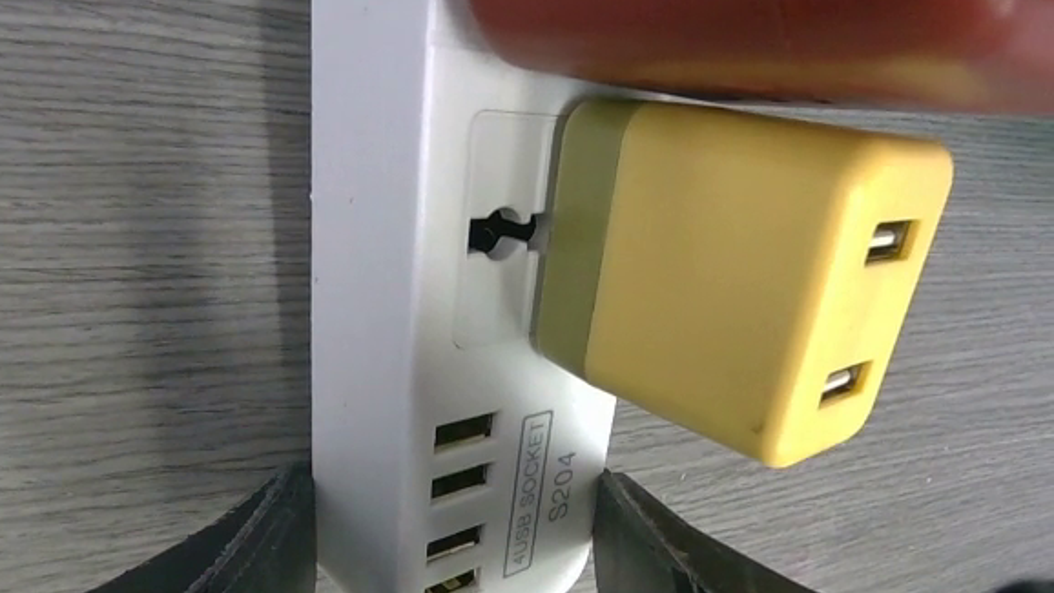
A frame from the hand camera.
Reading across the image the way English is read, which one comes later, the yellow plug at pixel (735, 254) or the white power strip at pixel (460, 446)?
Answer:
The yellow plug.
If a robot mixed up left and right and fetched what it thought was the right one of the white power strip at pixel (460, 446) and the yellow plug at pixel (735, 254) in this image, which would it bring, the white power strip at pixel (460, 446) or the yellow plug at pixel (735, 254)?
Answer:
The white power strip.
